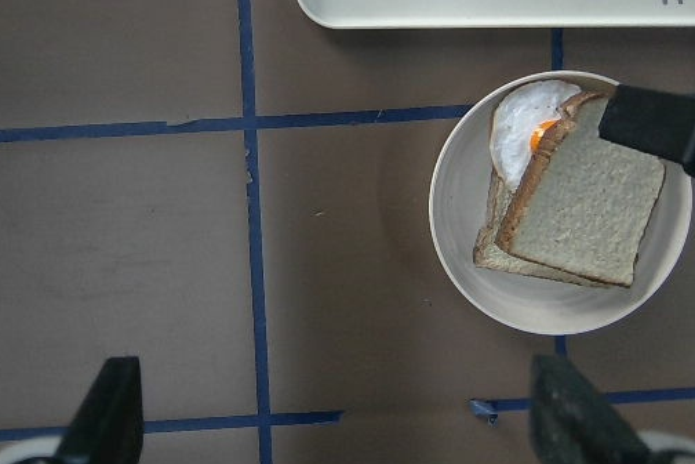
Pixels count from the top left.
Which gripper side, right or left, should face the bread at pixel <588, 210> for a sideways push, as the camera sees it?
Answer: right
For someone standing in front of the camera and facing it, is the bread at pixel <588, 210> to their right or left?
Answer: left
